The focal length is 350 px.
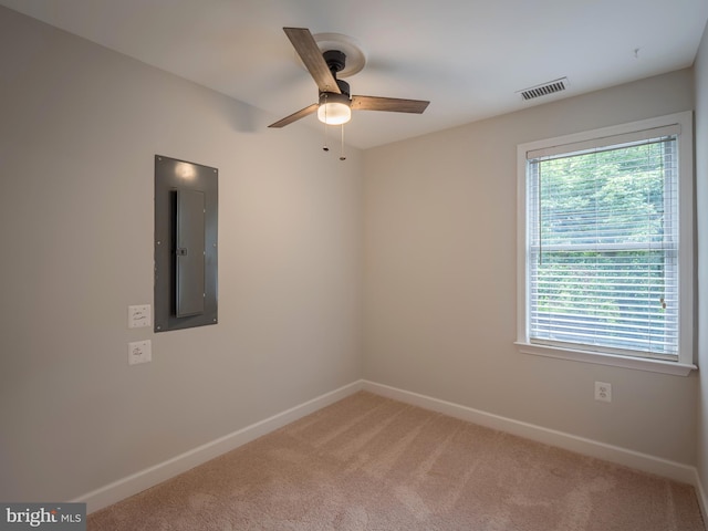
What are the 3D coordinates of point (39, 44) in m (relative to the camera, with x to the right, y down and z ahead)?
(-1.53, -1.07, 1.73)

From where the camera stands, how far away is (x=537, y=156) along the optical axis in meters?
2.65

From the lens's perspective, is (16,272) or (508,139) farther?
(508,139)

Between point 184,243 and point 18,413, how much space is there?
44.6 inches

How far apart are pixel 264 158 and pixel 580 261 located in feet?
7.99

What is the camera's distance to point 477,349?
295 centimetres

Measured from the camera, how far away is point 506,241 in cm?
279

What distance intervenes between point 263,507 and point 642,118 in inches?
128

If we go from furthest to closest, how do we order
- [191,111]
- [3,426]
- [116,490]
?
1. [191,111]
2. [116,490]
3. [3,426]

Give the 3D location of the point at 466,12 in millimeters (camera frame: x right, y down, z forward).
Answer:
(530, -1192, 1674)

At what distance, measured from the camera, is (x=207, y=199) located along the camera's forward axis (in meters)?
2.38

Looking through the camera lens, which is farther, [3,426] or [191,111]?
[191,111]

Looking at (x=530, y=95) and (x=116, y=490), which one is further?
(x=530, y=95)

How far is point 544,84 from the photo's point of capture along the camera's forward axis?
2342mm

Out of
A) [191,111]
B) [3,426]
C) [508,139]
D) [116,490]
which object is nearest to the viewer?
[3,426]

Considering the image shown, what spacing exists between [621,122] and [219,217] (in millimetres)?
2756

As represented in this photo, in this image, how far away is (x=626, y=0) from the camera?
1.59 meters

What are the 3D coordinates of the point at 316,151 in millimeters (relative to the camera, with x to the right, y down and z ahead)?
(-333, -1030, 3193)

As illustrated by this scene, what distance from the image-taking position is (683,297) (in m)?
2.12

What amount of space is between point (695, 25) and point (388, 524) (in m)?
2.93

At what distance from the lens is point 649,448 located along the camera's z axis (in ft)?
7.32

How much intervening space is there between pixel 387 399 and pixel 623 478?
1.84 meters

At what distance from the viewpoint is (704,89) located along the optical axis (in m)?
1.85
